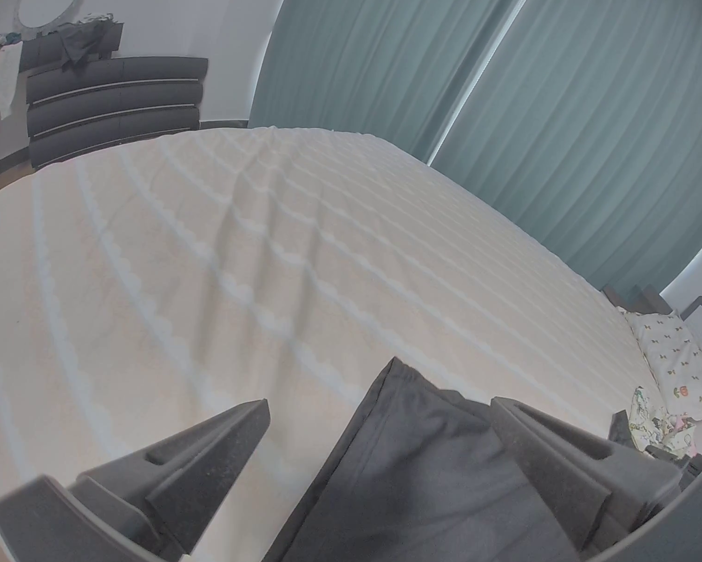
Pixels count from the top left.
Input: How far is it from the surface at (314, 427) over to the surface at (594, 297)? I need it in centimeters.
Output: Approximately 124.4cm
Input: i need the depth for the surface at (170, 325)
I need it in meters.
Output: Approximately 0.167m
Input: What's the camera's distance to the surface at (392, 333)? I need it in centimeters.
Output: Approximately 24.1cm
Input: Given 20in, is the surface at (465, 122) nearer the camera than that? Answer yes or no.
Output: No
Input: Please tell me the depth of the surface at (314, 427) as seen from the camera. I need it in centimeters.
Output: Approximately 15.3cm
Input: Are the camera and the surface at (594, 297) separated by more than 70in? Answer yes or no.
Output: No
